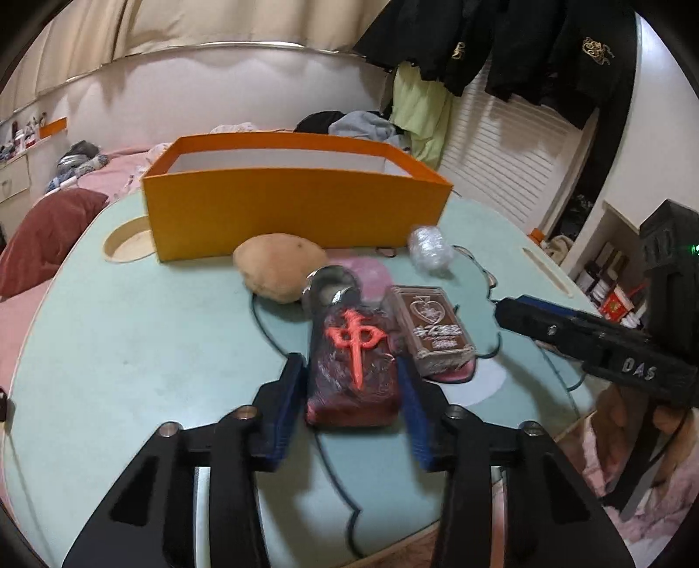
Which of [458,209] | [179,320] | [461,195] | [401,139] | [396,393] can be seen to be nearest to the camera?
[396,393]

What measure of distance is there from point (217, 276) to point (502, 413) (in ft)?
0.667

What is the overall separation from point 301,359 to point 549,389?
0.583 ft

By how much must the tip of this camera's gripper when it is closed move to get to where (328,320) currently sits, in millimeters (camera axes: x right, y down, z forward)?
(-9, -22, -5)

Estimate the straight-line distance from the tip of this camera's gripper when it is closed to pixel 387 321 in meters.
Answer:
0.029

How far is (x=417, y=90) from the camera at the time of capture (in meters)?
0.869

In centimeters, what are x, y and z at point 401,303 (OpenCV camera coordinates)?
(3.1, 0.6, 15.3)

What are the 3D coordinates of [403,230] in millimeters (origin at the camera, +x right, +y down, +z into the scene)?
(48, -54, 224)

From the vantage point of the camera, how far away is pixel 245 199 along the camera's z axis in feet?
0.520

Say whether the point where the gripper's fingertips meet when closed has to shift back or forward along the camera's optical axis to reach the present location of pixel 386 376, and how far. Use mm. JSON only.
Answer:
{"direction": "back", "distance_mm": 24}

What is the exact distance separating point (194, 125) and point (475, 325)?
5.045ft

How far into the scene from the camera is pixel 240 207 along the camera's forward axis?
16.2 centimetres

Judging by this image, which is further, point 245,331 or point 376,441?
point 245,331

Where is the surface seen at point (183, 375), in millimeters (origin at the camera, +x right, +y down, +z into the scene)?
(-83, 41, 114)

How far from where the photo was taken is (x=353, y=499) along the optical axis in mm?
89

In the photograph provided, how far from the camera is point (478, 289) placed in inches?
8.62

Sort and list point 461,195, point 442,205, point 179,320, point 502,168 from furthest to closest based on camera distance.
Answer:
1. point 461,195
2. point 502,168
3. point 442,205
4. point 179,320

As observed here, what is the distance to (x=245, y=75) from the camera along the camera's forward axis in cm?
95.8

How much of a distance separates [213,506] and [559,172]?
93.5 centimetres

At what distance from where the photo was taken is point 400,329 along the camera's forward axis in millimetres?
139

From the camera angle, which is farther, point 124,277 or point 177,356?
point 124,277

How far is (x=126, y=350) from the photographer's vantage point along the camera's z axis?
0.364 feet

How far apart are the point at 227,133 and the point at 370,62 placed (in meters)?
1.308

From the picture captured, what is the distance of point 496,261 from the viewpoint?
26.5 cm

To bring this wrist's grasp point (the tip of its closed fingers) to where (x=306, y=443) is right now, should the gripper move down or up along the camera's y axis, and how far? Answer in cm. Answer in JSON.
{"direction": "down", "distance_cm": 3.1}

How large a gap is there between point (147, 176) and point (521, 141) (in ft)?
3.205

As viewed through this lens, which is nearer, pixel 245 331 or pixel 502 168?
pixel 245 331
